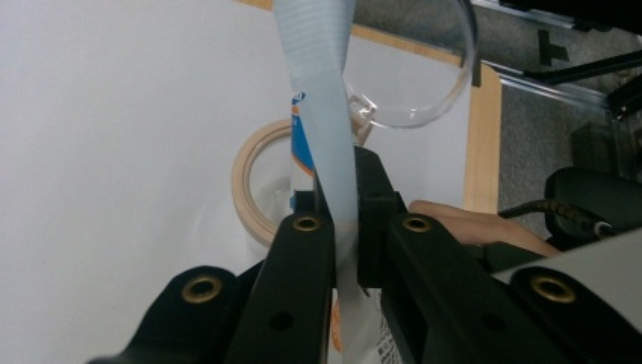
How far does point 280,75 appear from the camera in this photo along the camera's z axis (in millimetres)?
323

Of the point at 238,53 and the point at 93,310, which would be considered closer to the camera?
the point at 93,310

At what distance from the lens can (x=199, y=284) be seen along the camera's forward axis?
6.2 centimetres

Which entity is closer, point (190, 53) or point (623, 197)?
point (190, 53)

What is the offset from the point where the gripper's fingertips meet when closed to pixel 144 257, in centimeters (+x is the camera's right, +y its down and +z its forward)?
(-14.1, 5.4, 13.2)

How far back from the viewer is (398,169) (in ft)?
0.988

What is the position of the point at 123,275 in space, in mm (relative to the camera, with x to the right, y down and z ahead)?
(-144, 67, 237)

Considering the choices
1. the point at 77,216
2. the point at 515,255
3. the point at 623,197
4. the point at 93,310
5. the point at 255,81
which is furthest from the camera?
the point at 623,197

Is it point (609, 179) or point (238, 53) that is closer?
point (238, 53)

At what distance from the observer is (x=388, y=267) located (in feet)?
0.271

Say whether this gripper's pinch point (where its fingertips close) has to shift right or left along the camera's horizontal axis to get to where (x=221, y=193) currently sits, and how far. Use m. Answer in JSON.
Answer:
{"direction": "left", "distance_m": 0.091}

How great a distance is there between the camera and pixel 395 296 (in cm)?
7.7

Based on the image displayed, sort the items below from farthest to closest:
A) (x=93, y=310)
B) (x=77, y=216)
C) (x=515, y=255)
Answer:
(x=77, y=216) > (x=93, y=310) > (x=515, y=255)

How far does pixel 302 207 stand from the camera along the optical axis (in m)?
0.099

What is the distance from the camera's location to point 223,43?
0.328 meters

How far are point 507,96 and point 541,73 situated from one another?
0.175 metres

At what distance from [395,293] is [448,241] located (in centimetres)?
1.7

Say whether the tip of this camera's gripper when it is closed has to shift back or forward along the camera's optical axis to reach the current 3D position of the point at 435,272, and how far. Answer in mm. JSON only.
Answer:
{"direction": "back", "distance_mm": 49}

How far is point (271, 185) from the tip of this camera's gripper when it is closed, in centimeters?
17.5

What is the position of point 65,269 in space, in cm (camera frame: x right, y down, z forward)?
(-18.3, 6.2, 23.4)

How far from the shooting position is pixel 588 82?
1.295m

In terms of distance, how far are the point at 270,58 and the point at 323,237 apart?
29.3cm

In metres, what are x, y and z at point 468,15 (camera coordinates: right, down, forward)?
(0.057, -0.064, 0.126)

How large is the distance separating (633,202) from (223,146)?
0.427 metres

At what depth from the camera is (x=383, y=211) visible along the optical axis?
0.284ft

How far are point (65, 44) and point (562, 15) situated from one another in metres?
1.718

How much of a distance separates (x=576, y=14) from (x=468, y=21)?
1.551 meters
